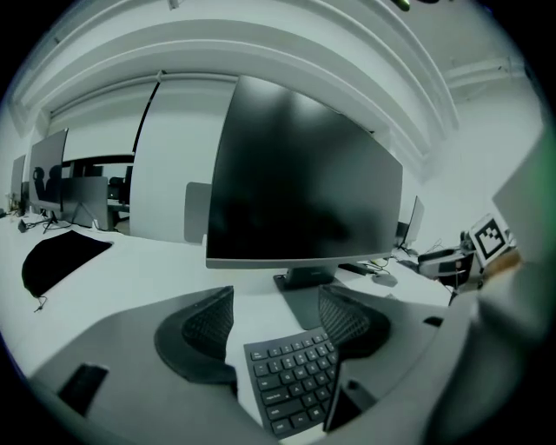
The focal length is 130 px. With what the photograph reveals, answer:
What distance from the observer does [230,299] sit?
0.08 metres

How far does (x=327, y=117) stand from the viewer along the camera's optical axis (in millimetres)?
206

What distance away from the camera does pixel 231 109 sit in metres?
0.15

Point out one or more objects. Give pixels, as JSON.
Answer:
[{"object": "keyboard", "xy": [291, 382]}]

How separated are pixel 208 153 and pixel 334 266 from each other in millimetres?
822

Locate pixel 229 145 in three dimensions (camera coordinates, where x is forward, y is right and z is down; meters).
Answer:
(0.164, -0.065, -0.108)

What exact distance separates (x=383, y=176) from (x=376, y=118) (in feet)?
3.16

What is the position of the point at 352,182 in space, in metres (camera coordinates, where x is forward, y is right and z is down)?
(0.251, 0.162, -0.084)

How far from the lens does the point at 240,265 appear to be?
19.5 centimetres

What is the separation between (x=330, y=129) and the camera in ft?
0.70

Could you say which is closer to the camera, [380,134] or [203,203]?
[203,203]

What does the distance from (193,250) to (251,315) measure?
35.3 cm

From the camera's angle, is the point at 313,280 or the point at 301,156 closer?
the point at 301,156

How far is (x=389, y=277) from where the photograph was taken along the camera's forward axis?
408 mm

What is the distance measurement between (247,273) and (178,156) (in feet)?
2.44

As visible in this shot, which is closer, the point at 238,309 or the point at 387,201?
the point at 238,309

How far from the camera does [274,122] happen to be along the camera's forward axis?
0.18 meters

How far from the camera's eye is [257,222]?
19.6 cm
